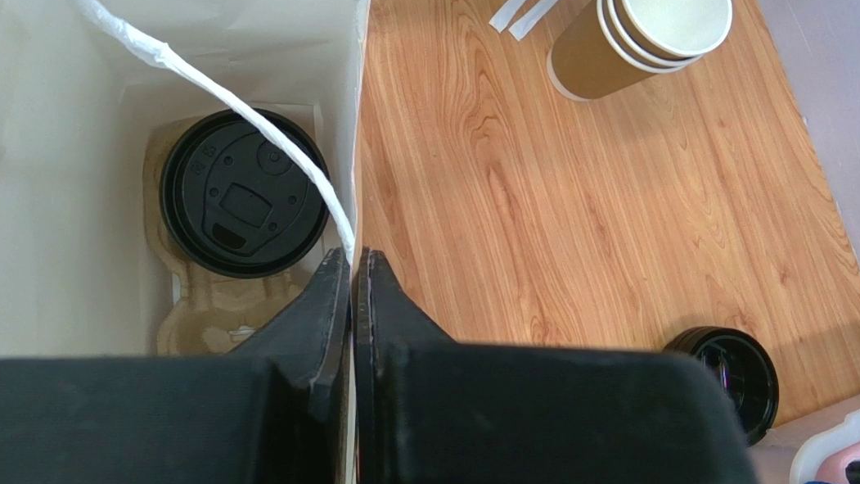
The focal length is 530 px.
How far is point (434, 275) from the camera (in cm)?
41.0
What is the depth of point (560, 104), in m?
0.46
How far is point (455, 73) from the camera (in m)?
0.45
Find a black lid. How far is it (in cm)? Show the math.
Position in the image: (731, 354)
Endpoints: (696, 327), (774, 417)
Apparent size = √((774 - 696)² + (417 - 327)²) = 119 px
Actual size ≈ 8.7 cm
Distance = focal length × actual size / apparent size = 530 × 8.7 / 119 = 38.7 cm
